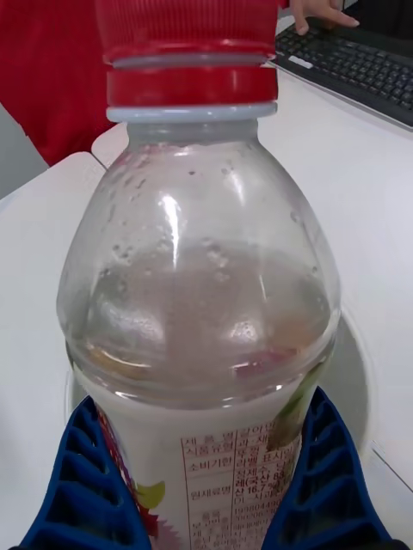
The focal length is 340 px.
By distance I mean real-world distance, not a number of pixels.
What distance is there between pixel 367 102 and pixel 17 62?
62.9 centimetres

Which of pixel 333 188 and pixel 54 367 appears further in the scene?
pixel 333 188

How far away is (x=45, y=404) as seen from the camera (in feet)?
1.534

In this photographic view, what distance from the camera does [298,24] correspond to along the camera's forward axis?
72.2 cm

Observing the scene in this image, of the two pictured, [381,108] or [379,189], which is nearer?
[379,189]

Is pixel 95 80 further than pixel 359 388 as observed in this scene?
Yes

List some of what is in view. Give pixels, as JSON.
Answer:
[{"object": "bottle", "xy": [201, 300]}]

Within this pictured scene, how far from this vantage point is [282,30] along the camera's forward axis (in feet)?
2.618

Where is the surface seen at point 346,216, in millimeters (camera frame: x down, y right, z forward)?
(-94, 222, 521)

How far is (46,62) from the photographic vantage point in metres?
0.591

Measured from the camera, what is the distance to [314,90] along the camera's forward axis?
2.239 feet

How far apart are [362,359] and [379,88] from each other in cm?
61.7

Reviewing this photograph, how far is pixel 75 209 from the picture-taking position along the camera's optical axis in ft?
2.070

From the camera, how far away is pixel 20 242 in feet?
2.019

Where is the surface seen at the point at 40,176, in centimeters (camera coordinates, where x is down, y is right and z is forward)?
(-20.8, -33.3, 69.0)

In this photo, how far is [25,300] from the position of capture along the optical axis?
55.4 cm

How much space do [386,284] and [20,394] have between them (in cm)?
53.7

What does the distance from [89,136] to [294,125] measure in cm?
43.1
